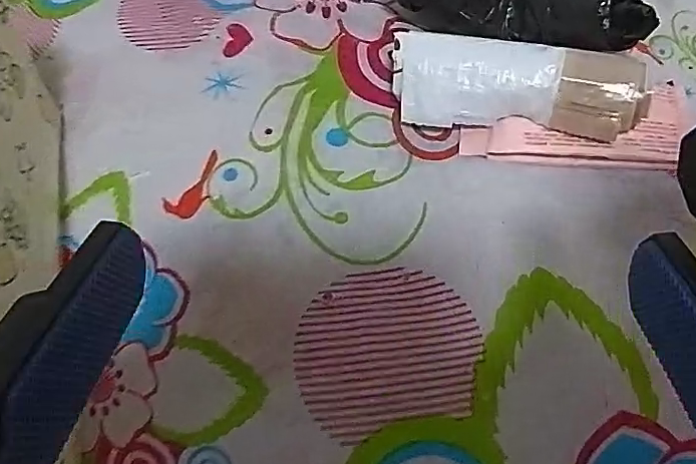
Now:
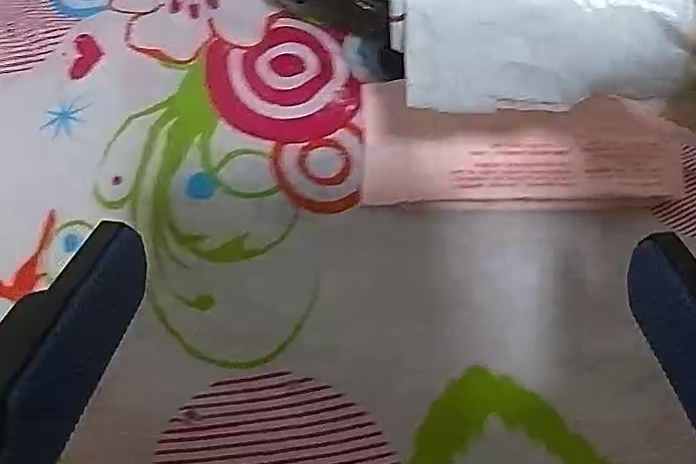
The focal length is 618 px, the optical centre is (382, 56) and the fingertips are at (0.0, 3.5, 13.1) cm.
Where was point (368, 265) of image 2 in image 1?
[463, 196]
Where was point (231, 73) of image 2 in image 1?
[358, 59]
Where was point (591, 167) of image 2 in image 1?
[629, 138]
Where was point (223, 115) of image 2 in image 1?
[352, 89]
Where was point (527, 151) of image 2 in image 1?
[580, 125]
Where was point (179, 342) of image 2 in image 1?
[319, 245]
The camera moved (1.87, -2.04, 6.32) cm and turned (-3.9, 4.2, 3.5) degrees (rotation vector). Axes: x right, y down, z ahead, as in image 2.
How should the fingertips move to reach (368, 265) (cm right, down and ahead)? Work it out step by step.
Match in image 1: (463, 196)
Lens distortion: small
With the camera's turn undone = (463, 196) rotated by (3.9, -4.2, -3.5) degrees = (423, 148)
Disparity in y = 148 − 265 = -117 px
Pixels from centre = 148 − 56 = 92 px
Depth = (focal length × move down − pixels from centre × move ahead) / disparity = (618 × (-2.04) − 92 × 6.32) / (-117) = (-1260.72 − 581.44) / (-117) = -1842.16 / (-117) = 15.7 cm
Right of the camera ≈ -0.4 cm
Down from the camera ≈ 5.5 cm
Offset = (right, down, depth) − fingertips = (-0.4, 5.5, 15.7) − (0.0, 3.5, 13.1) = (-0.4, 2.0, 2.6) cm
Between the fingers? no
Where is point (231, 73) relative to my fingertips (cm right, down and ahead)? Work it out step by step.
Match in image 1: (358, 59)
Lens distortion: small
With the camera's turn undone = (358, 59) rotated by (3.9, -4.2, -3.5) degrees = (311, 20)
Disparity in x = 311 − 231 = 80 px
Pixels from centre = 311 − 382 = -71 px
Depth = (focal length × move right − pixels from centre × move ahead) / disparity = (618 × 1.87 − (-71) × 6.32) / 80 = (1155.66 − (-448.72)) / 80 = 1604.38 / 80 = 20.1 cm
Right of the camera = (x − centre x) × depth / focal length = (231 − 382) × 20.1 / 618 = -4.9 cm
Down from the camera = (y − centre y) × depth / focal length = (73 − 56) × 20.1 / 618 = 0.6 cm
Offset = (right, down, depth) − fingertips = (-4.9, 0.6, 20.1) − (0.0, 3.5, 13.1) = (-4.9, -2.9, 7.0) cm
Between the fingers? no
